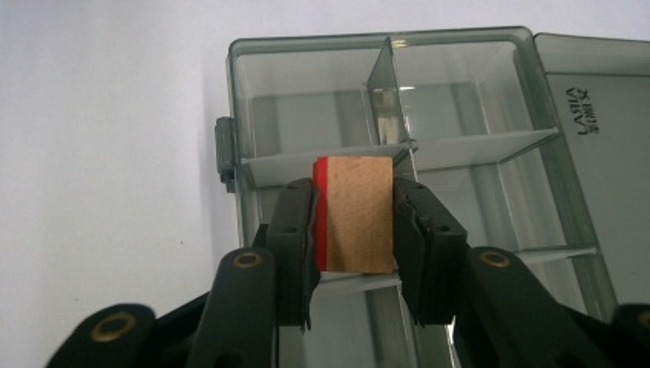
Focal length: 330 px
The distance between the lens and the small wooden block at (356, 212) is 8.6 centimetres.
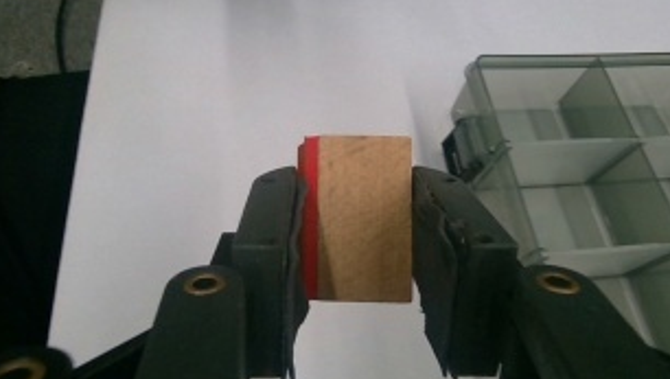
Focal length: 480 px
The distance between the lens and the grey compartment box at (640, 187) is 21.4 centimetres.
